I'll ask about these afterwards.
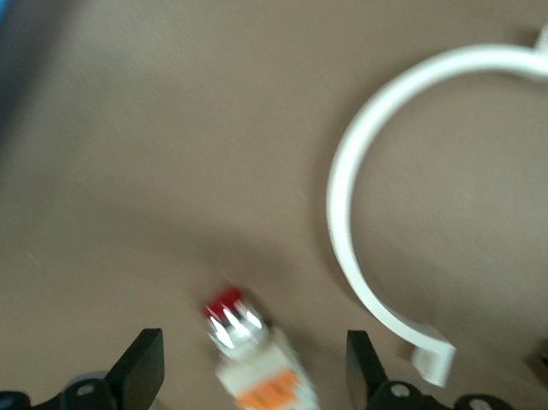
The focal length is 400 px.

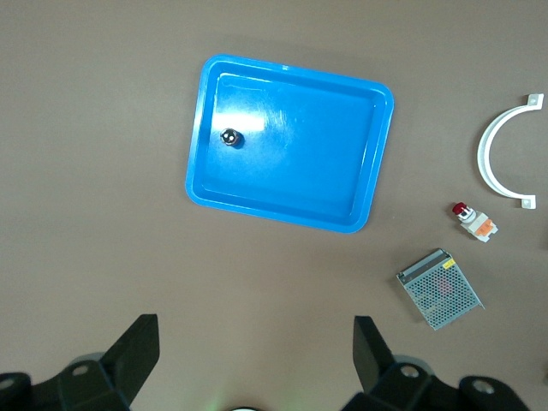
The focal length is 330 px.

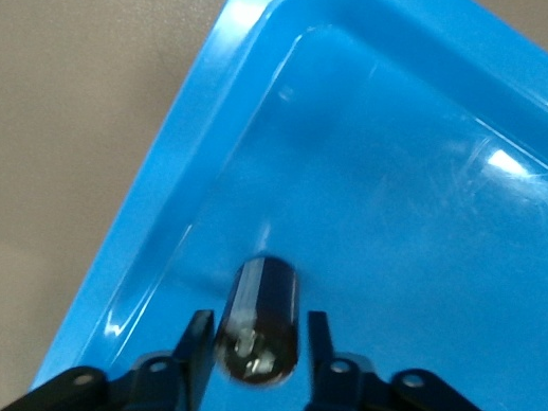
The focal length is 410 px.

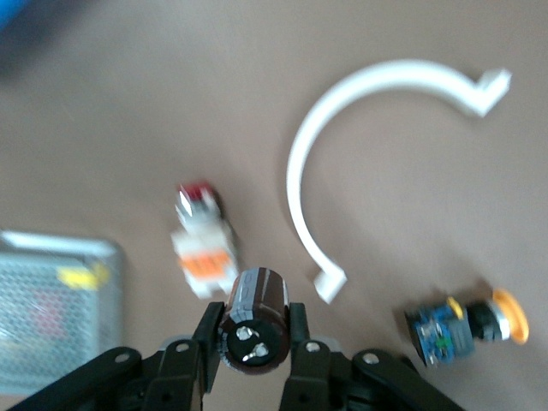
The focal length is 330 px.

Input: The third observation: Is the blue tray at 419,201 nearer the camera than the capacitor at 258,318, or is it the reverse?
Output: capacitor
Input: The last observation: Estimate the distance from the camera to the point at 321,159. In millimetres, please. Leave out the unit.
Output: 248
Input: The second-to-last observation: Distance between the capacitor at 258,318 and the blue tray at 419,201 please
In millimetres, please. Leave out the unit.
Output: 82
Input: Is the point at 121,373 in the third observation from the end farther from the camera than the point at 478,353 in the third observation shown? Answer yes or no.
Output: no
